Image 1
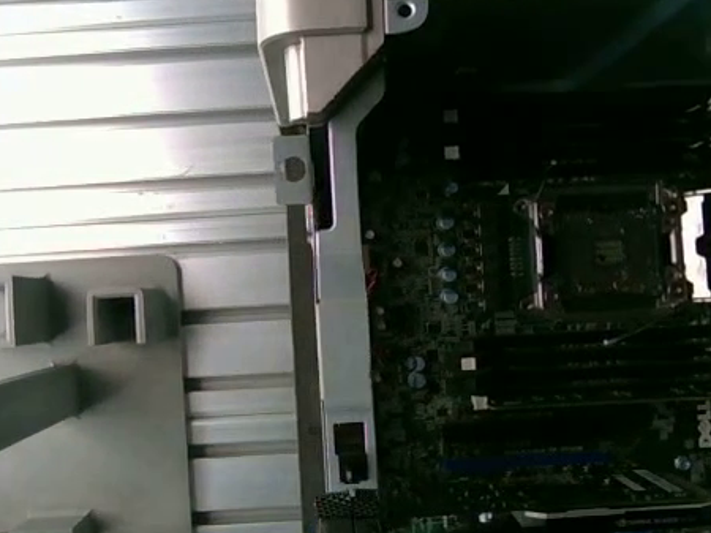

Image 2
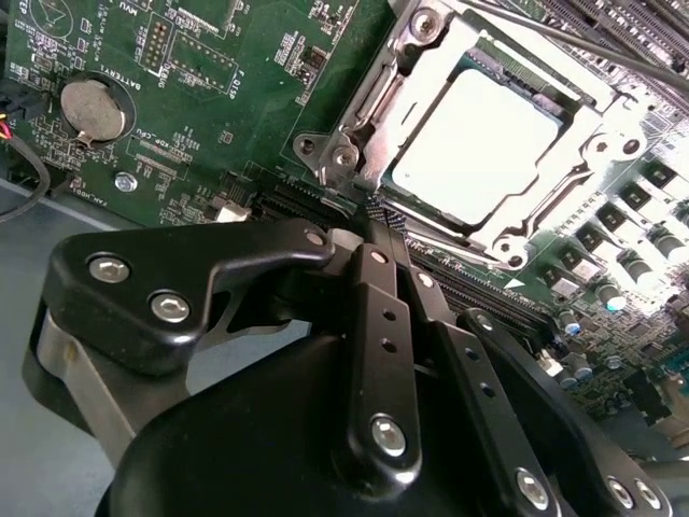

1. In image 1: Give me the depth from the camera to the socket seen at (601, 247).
36.2 centimetres.
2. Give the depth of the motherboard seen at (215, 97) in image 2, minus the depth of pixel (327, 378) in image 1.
-6.3 centimetres.
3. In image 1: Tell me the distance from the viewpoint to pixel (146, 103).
37.1 centimetres.
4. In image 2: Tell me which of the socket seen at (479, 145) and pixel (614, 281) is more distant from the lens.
Pixel (614, 281).
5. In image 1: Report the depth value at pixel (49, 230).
36.4 centimetres.
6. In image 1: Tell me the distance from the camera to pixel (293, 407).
36.9 centimetres.
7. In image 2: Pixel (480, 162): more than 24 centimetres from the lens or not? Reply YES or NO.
NO.
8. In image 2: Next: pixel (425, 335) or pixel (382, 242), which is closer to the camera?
Pixel (425, 335).
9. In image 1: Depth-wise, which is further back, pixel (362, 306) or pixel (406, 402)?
Pixel (406, 402).
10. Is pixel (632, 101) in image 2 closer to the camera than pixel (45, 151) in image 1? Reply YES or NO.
YES.
